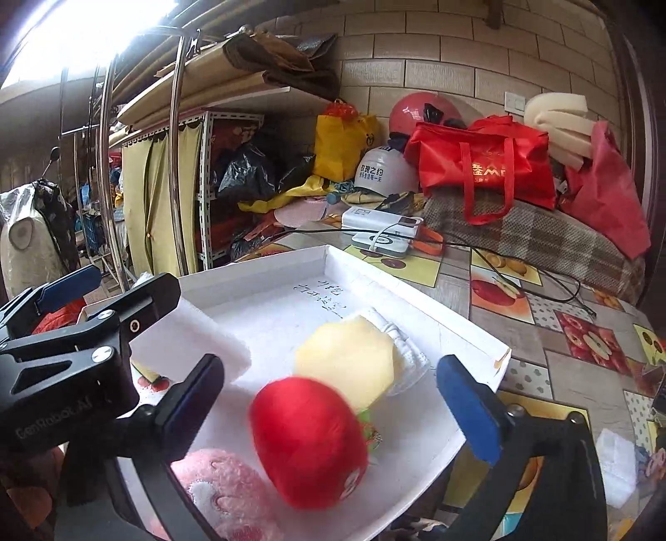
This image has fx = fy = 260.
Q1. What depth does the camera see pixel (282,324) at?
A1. approx. 24.1 centimetres

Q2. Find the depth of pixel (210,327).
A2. approx. 13.6 centimetres

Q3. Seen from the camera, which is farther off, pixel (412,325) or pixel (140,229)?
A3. pixel (140,229)

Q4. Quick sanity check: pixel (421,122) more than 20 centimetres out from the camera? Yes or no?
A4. yes

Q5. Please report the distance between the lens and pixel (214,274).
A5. approx. 24.4 centimetres

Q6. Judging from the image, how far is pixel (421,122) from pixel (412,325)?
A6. approx. 57.8 centimetres

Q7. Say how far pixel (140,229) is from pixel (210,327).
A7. approx. 145.3 centimetres

